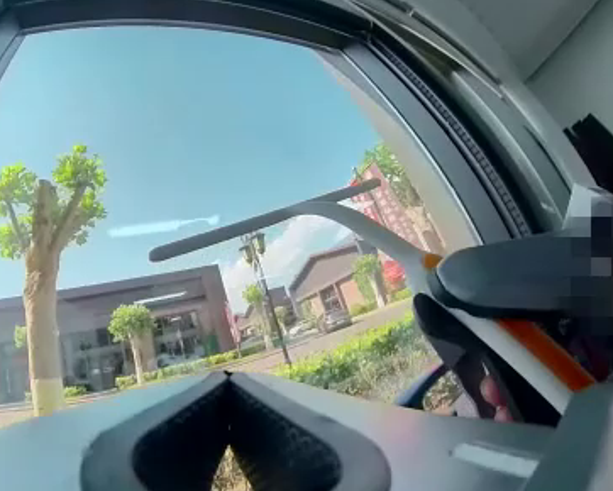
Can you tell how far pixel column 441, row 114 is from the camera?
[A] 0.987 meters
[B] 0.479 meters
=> B
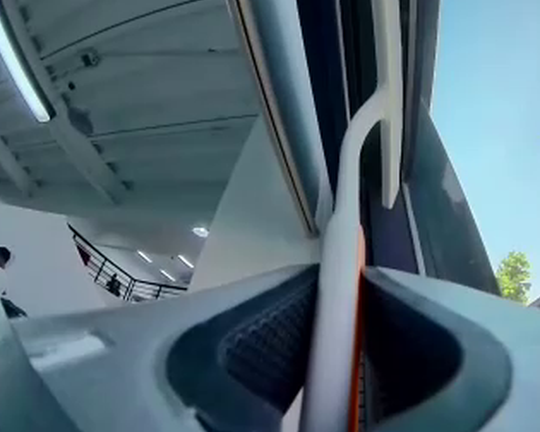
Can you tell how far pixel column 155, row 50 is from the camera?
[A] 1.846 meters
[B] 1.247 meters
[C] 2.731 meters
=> B
